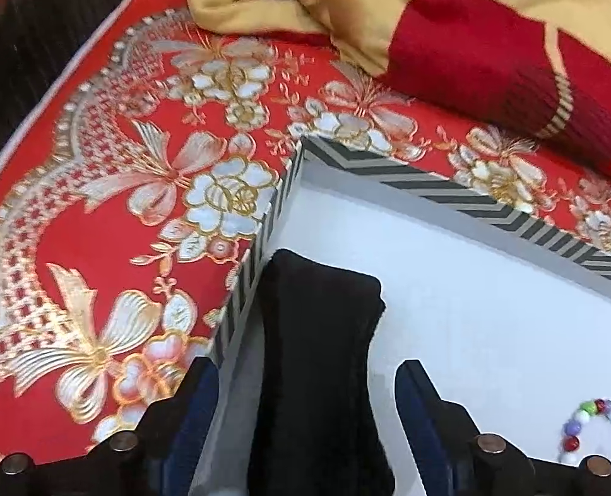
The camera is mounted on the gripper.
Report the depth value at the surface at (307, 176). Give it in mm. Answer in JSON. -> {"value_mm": 201}
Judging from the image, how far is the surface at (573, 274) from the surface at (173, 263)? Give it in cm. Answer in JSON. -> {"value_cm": 23.4}
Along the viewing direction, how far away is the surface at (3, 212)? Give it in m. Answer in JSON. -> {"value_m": 0.180}
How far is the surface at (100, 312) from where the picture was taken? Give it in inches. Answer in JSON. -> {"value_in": 6.5}
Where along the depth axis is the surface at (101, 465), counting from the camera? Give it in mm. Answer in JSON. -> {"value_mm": 64}
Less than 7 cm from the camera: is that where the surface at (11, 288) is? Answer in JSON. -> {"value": false}
